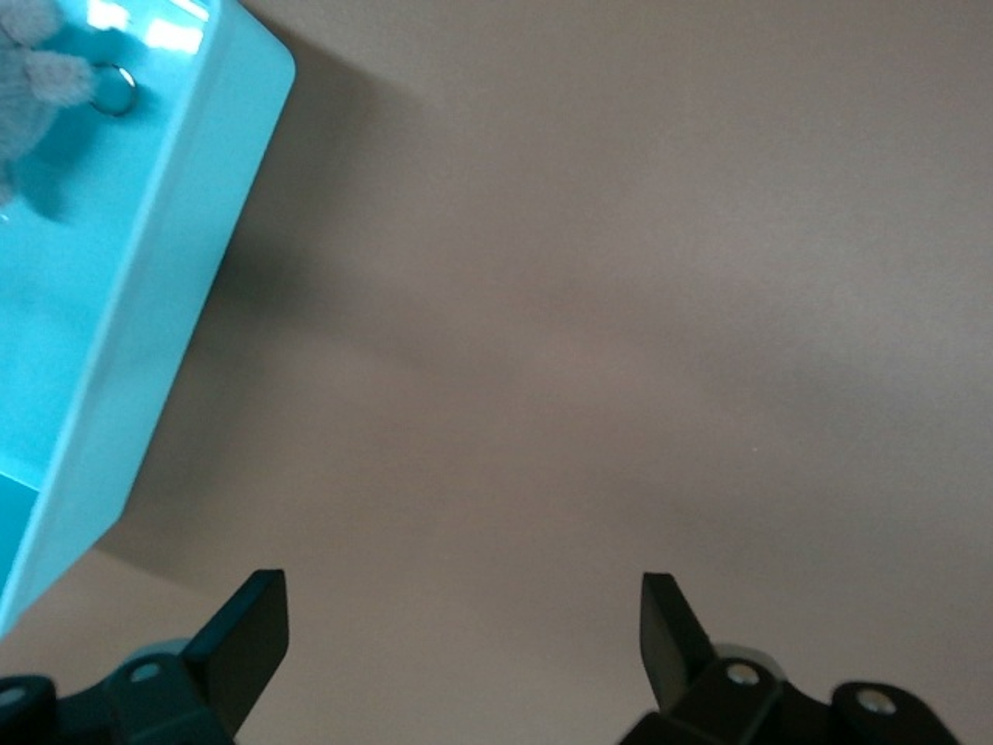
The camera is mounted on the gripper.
Operator: Before approaching the small grey plush toy, how far must I move horizontally and vertically to be lined up?
A) right: 0.195 meters, up: 0.184 meters B) left: 0.195 meters, up: 0.184 meters C) right: 0.195 meters, down: 0.184 meters D) left: 0.195 meters, down: 0.184 meters
Robot: B
Operator: Is the blue container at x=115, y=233 leftward or rightward of the gripper?
A) left B) right
Robot: A
Operator: For the tool to point directly at the blue container, does it move up or down in the camera picture?
A) down B) up
Robot: B
Operator: Tell me whether the jaws would still fall short of the blue container once pushed 0.2 meters along their axis.
A) No B) Yes
Robot: A
